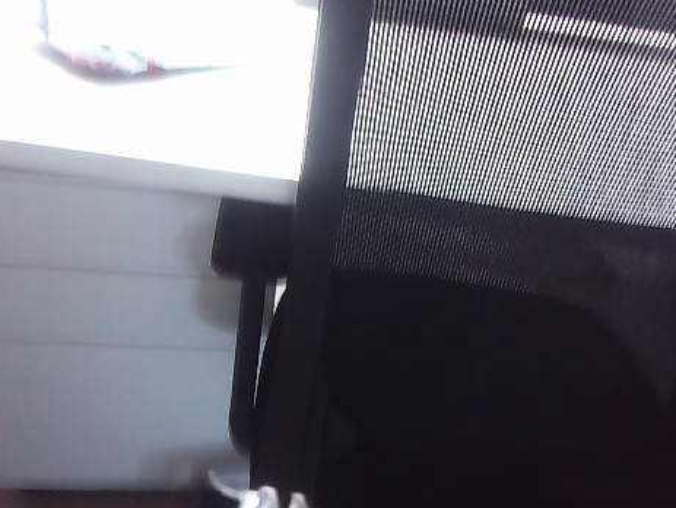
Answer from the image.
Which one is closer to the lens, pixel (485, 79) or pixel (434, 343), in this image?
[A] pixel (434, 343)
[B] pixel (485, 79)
[B] pixel (485, 79)
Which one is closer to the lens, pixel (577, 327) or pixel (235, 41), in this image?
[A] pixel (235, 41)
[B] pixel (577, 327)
[B] pixel (577, 327)
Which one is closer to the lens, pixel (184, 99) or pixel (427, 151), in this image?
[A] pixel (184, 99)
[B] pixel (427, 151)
[B] pixel (427, 151)
